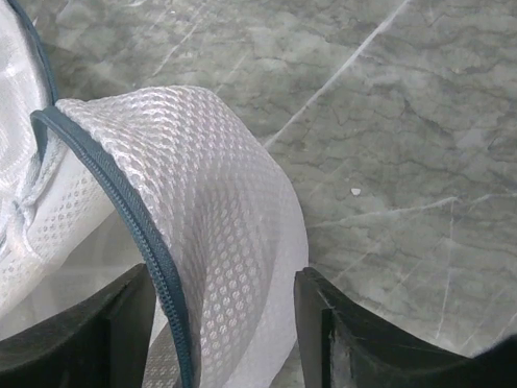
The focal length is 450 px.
how far r the fingers from the bag seen at (41, 190)
(in inches) Tell me briefly.
About 3 in from the bag seen at (41, 190).
